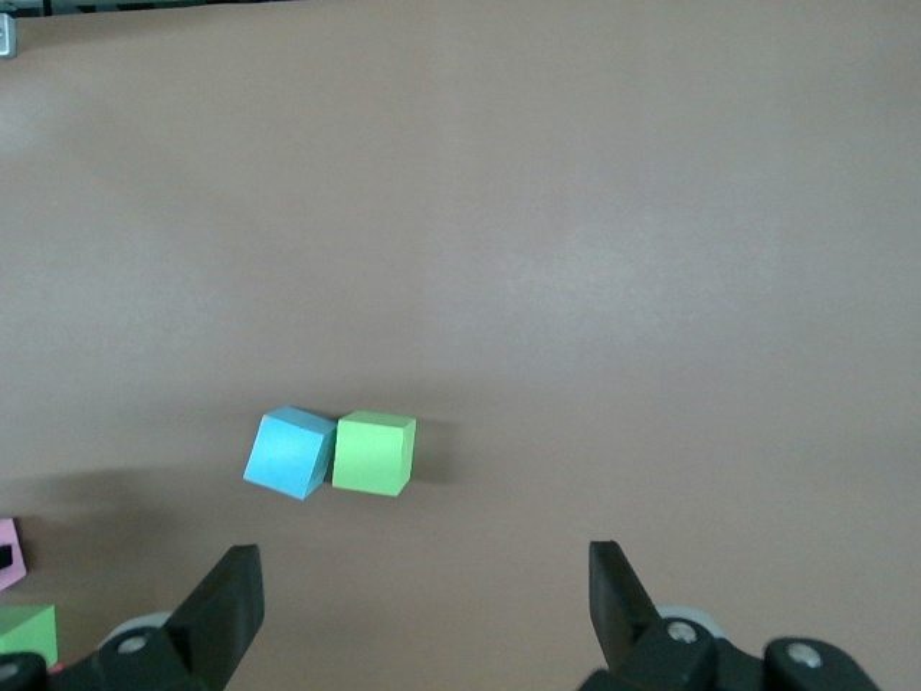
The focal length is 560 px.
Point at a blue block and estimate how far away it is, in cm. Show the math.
Location: (295, 439)
Edges: (278, 492), (305, 412)
Apparent size = sqrt((305 - 278)^2 + (492 - 412)^2) = 84 px
Actual size ≈ 7.5 cm
Distance = focal length * actual size / apparent size = 560 * 7.5 / 84 = 50.0 cm
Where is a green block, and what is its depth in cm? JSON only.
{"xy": [371, 461], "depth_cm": 48.6}
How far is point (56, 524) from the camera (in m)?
0.568
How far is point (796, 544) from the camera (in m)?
0.523
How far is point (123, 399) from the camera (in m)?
0.560
